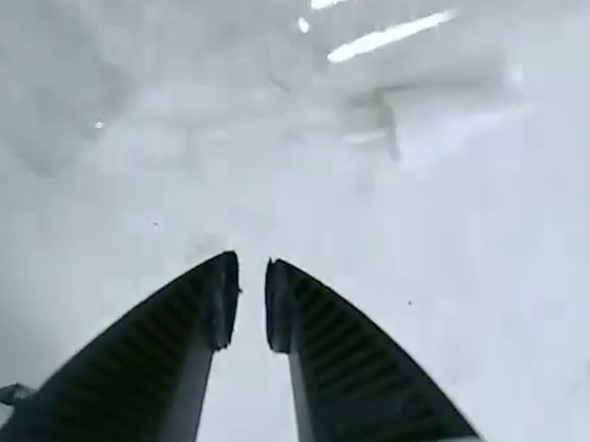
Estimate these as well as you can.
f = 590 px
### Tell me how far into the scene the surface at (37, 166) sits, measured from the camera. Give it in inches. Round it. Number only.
8

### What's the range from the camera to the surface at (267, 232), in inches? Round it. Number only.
9

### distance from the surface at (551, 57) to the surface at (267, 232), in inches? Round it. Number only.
5

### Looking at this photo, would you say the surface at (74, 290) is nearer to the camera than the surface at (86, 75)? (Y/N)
N.

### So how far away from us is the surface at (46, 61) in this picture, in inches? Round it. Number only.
8

